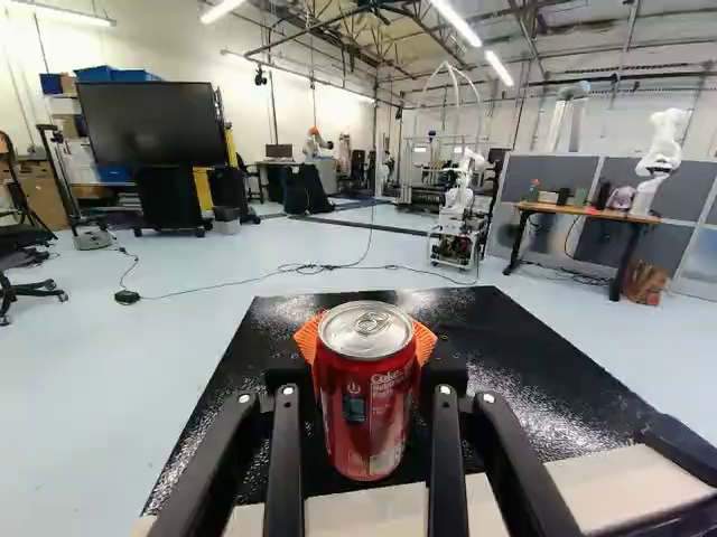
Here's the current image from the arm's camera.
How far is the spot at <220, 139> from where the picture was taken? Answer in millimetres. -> Its depth is about 3009 mm.
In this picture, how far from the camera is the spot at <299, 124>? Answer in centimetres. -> 677.9 cm from the camera.
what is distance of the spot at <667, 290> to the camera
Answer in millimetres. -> Roughly 2576 mm from the viewpoint.
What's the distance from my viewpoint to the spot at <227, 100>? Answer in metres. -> Depth: 5.407 m.
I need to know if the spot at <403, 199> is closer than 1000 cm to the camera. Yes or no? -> yes
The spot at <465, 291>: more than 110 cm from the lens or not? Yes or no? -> no
